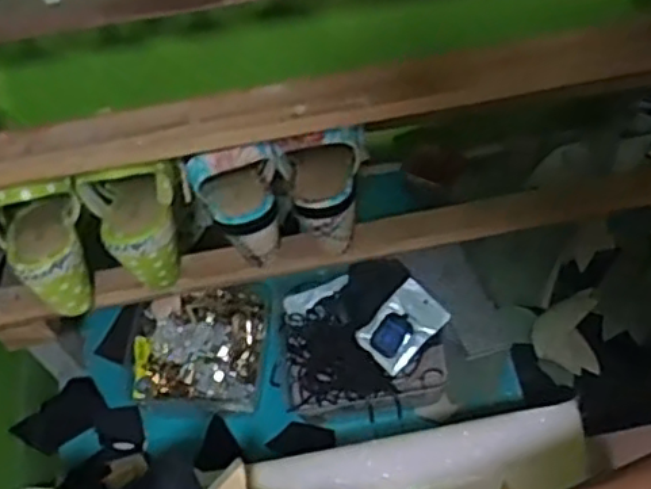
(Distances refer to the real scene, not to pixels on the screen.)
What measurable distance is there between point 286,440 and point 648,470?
55.7cm

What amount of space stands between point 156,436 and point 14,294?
0.255 meters

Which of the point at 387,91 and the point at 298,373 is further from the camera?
the point at 298,373

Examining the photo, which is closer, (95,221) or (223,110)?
(223,110)

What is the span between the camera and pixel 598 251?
0.998 m

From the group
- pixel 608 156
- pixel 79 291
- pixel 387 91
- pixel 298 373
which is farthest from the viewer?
pixel 608 156

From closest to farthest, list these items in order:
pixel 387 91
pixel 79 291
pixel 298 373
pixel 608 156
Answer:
pixel 387 91 → pixel 79 291 → pixel 298 373 → pixel 608 156

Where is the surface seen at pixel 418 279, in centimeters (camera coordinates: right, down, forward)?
(11.4, 4.3, 94.8)

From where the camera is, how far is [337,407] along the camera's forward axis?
905 mm

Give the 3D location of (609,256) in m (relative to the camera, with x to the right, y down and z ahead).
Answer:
(0.370, 0.015, 1.000)

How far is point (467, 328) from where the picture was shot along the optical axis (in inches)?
36.51

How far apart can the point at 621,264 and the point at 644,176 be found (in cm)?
24.5

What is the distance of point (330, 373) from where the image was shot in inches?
36.68

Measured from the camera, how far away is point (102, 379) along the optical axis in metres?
1.020

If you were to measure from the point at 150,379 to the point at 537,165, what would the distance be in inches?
24.58

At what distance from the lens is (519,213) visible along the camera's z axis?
790mm

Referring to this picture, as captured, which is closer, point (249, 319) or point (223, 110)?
point (223, 110)

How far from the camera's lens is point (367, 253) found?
2.603 ft

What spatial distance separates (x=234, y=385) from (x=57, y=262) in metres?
0.309

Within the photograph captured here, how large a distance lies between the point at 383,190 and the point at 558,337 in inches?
13.17

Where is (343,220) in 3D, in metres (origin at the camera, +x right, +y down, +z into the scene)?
(0.018, -0.021, 0.735)

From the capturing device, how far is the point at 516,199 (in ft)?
2.606

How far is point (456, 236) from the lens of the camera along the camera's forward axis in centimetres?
79.0
